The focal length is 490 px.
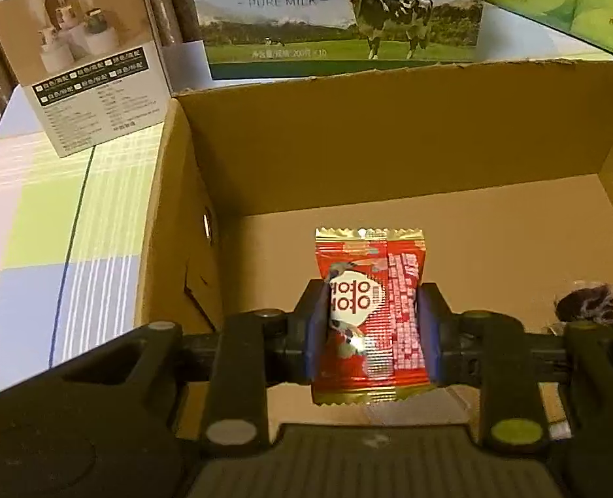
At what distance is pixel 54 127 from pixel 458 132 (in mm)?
362

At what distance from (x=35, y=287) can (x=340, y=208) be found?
267mm

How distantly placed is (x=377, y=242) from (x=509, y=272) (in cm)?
20.8

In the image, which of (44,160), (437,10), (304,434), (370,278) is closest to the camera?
(304,434)

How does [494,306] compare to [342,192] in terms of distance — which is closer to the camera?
[494,306]

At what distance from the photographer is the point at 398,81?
280 millimetres

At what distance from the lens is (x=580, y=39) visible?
18.78 inches

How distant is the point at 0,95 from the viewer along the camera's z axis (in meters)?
1.293

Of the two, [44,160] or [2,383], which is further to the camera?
[44,160]

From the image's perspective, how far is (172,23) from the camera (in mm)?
1292

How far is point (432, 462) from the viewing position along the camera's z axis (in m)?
0.059

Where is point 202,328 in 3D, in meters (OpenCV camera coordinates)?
(-0.062, 0.048, 0.282)

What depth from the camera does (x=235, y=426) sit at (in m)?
0.069

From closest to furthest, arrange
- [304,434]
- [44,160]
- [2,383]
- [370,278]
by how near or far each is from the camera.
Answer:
[304,434]
[370,278]
[2,383]
[44,160]

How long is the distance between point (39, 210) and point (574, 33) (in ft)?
2.025

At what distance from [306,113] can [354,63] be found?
0.625 ft

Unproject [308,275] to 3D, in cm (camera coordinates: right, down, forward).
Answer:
(0.1, 1.9, 35.5)

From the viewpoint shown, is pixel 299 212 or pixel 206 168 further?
pixel 299 212

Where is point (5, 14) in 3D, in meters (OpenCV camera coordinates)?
(-0.252, -0.173, 0.305)

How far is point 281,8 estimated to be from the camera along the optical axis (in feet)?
1.333

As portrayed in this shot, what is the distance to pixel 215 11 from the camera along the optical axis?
1.350 ft

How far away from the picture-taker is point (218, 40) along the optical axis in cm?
43.9

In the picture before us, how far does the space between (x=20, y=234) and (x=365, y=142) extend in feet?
1.061
